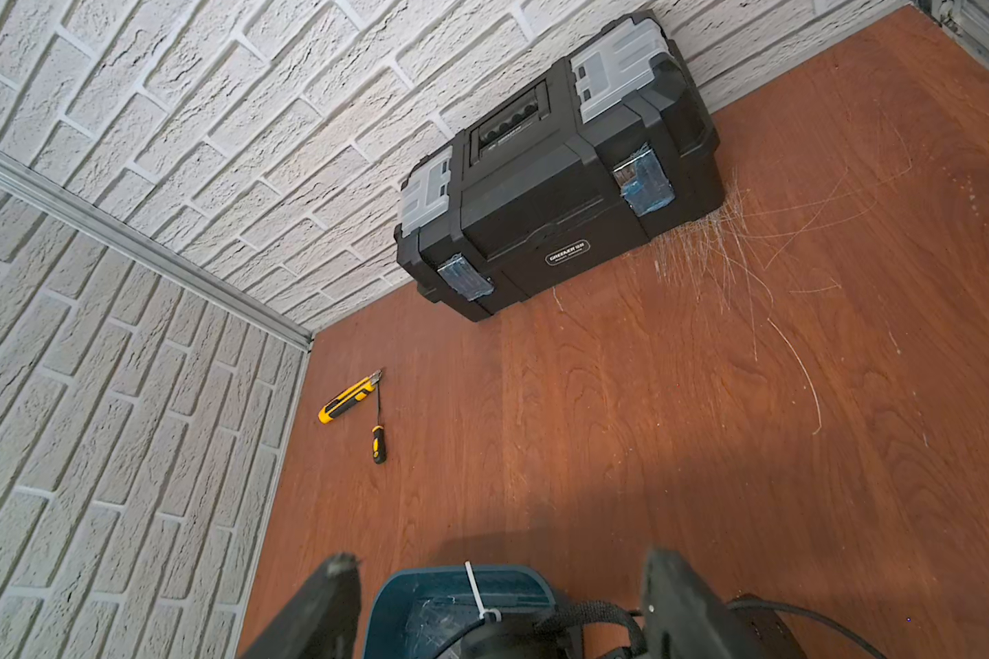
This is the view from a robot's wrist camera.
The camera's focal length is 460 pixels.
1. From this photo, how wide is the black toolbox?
I'd estimate 231 millimeters.
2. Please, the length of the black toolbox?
About 388 millimeters, I think.
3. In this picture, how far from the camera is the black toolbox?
Roughly 499 millimeters.
